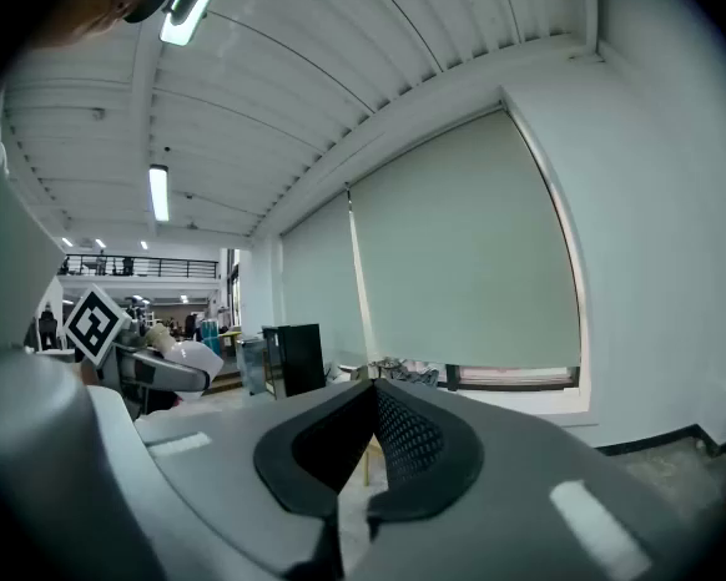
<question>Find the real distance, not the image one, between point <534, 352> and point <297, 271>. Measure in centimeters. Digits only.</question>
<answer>290.2</answer>
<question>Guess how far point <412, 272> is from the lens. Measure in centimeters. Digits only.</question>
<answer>152.5</answer>
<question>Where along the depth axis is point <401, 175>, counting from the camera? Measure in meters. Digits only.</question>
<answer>1.577</answer>
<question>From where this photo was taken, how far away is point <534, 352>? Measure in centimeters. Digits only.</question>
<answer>88.5</answer>
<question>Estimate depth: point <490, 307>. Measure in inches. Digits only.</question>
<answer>43.2</answer>
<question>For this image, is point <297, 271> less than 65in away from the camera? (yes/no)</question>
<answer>No.</answer>
